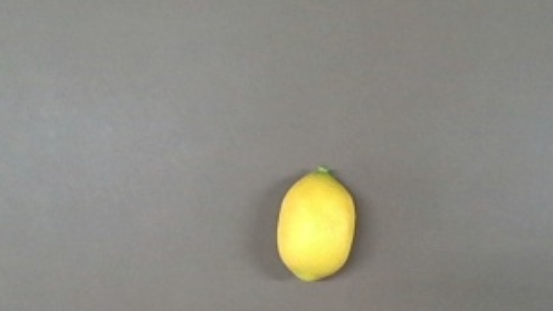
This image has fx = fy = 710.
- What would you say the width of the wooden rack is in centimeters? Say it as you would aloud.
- no wooden rack in this image
